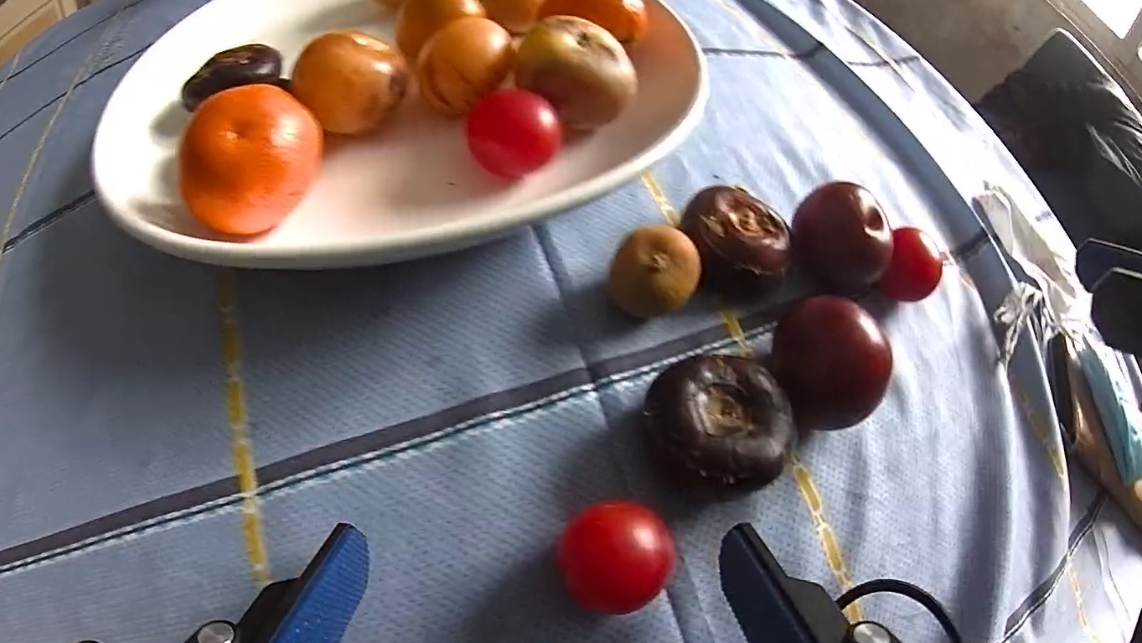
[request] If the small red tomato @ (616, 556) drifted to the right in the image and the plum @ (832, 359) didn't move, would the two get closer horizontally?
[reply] Yes.
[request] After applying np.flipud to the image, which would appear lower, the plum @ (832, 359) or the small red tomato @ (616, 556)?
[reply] The plum.
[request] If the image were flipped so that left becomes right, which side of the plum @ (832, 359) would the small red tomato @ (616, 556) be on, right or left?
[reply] Right.
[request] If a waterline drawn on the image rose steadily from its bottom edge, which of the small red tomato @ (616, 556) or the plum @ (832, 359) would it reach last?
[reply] The plum.
